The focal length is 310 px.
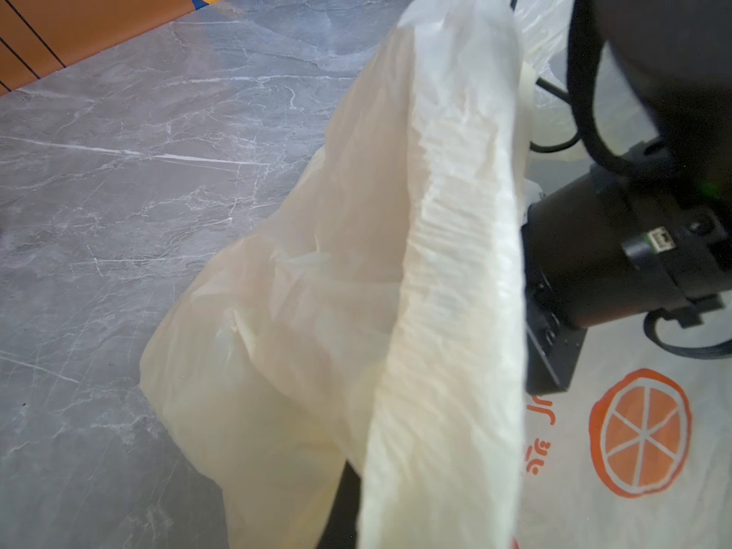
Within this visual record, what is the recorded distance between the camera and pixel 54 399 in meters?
0.24

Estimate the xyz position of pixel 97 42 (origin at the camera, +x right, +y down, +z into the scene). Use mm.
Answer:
(-390, -316, 449)

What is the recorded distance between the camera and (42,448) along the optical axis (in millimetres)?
232

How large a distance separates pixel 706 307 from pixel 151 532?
1.034 ft

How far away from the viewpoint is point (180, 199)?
12.45 inches

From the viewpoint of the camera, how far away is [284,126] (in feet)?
1.15

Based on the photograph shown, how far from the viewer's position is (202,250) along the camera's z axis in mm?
291

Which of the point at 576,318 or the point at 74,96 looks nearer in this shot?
the point at 576,318

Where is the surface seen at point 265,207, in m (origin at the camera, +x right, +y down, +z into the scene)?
(-0.099, -0.062, 0.306)

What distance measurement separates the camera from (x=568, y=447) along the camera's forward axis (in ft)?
0.68

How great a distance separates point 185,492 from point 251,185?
247 mm

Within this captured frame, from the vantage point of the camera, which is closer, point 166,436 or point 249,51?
point 166,436

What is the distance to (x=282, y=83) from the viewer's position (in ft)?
1.25

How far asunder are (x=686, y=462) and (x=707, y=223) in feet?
0.67

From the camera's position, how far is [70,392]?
0.25 m

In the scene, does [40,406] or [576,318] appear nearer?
[576,318]

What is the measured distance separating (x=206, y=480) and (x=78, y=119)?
0.42 meters
